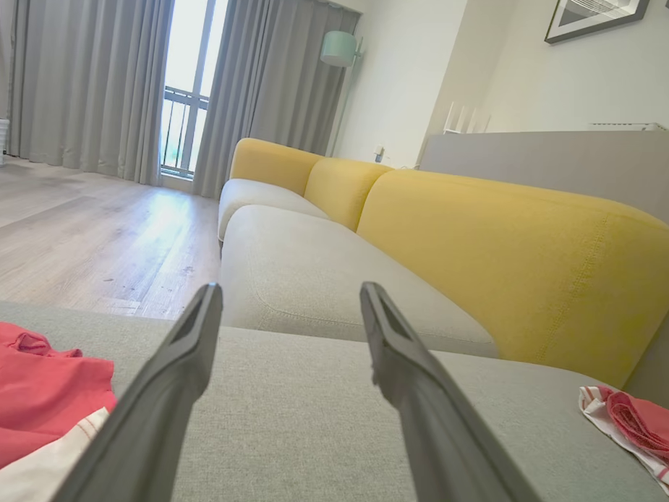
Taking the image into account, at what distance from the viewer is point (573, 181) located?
3.758 feet

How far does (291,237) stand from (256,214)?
348mm

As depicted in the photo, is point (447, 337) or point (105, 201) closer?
point (447, 337)

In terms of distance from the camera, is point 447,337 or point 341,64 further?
point 341,64

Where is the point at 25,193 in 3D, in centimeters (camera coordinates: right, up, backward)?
(-188.4, 36.1, -192.5)

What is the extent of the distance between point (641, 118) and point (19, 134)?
4144mm

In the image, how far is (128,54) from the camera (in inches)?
116.85

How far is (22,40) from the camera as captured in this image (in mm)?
2635

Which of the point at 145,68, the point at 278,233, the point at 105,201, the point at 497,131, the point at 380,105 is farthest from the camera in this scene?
the point at 145,68

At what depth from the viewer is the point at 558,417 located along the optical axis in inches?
17.34

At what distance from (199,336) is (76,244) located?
175.5 cm

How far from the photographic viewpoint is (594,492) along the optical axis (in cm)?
31.9

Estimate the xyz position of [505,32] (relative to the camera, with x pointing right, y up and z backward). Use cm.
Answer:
(86.6, 111.9, -193.4)

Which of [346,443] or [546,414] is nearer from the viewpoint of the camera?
[346,443]

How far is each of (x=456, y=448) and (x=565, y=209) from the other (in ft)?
2.988

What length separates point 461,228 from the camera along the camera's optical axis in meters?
1.082

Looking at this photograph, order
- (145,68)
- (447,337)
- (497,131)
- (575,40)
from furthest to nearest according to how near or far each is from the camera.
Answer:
(145,68) > (497,131) > (575,40) > (447,337)

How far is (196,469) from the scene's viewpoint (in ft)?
0.715

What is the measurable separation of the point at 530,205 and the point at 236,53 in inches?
126.55

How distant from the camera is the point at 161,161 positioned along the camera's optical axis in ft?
11.013

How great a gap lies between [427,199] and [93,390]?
118.5 centimetres

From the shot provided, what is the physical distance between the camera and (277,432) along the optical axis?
0.888 ft

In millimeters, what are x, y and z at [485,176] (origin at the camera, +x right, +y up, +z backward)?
(600, 296, -1511)
